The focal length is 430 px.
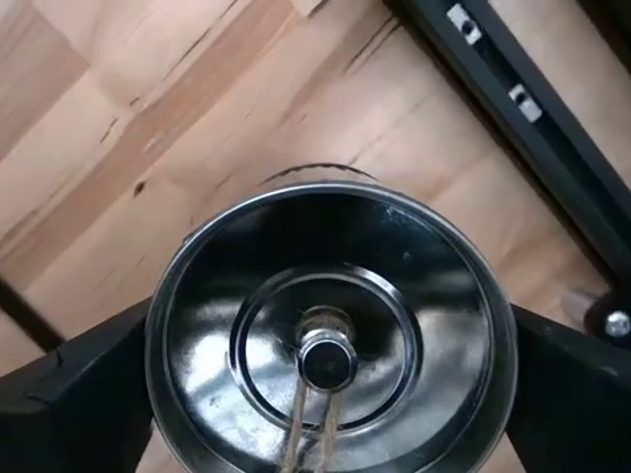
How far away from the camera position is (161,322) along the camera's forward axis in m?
0.08

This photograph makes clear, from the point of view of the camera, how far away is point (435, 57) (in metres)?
0.18

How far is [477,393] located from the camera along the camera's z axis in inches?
3.50

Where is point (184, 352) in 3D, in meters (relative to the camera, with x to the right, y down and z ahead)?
(-0.027, 0.024, 0.086)

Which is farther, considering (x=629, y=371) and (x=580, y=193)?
(x=580, y=193)

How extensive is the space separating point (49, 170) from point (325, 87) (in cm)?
12.4

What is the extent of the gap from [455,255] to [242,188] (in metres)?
0.12

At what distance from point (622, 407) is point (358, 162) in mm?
135

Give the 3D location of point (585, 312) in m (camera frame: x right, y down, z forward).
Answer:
(0.113, 0.032, 0.186)

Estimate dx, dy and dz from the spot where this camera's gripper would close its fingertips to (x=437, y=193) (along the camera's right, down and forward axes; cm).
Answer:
(5.0, -3.7, 8.1)

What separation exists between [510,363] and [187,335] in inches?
2.50

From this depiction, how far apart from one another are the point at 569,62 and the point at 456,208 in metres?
0.07

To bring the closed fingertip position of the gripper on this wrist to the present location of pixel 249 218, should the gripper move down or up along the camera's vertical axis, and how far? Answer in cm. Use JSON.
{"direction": "up", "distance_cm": 2.2}

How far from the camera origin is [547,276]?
0.659ft

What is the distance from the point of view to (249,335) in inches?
3.39

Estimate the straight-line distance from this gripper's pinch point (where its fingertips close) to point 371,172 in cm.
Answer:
9.2

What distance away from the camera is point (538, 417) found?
0.08 metres

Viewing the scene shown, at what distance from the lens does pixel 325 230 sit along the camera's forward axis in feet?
0.27

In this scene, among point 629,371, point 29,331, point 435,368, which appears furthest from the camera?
point 29,331

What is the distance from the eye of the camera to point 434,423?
3.60 inches

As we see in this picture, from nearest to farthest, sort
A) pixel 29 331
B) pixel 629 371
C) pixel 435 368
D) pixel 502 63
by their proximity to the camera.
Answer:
pixel 629 371 < pixel 435 368 < pixel 502 63 < pixel 29 331

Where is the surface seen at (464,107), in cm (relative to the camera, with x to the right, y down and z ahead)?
(6.2, -5.5, 18.4)

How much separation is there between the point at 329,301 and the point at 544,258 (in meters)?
0.15

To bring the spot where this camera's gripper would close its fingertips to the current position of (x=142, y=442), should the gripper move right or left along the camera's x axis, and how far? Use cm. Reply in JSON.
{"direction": "left", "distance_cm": 3.8}

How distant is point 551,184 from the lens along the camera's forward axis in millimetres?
177

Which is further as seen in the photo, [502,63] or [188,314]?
[502,63]

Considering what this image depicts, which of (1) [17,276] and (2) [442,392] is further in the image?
(1) [17,276]
